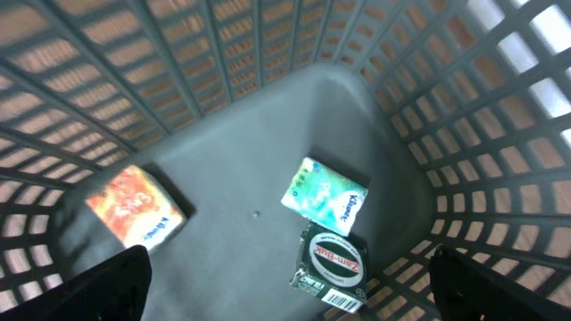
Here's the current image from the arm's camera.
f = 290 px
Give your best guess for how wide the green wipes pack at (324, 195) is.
roughly 2.8 in
